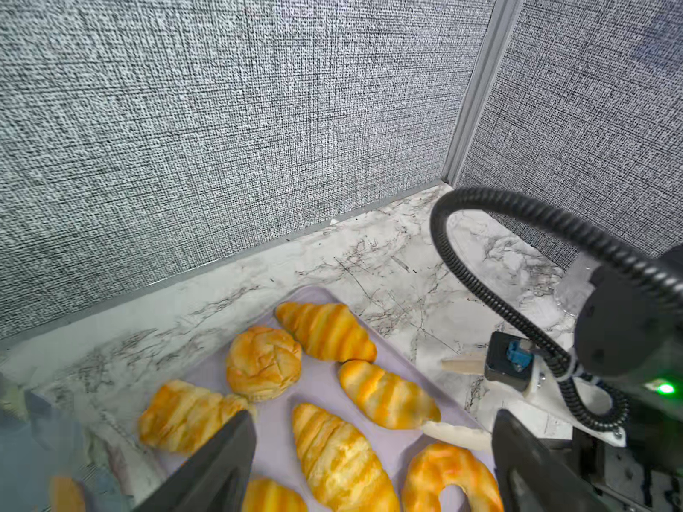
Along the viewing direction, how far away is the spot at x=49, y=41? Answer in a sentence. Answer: The spot at x=49, y=41 is at a depth of 30.2 cm.
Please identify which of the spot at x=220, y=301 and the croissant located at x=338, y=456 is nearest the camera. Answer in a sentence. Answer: The nearer to the camera, of the spot at x=220, y=301 and the croissant located at x=338, y=456, is the croissant located at x=338, y=456.
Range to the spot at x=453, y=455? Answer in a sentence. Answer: In this image, the depth of the spot at x=453, y=455 is roughly 30.1 cm.
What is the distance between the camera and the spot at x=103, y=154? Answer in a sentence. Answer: Seen from the camera, the spot at x=103, y=154 lies at a depth of 37.2 cm.
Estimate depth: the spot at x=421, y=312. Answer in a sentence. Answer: The distance between the lens and the spot at x=421, y=312 is 45.2 cm.
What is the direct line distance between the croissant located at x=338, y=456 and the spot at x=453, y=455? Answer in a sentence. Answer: The segment joining the croissant located at x=338, y=456 and the spot at x=453, y=455 has a length of 13.1 cm.
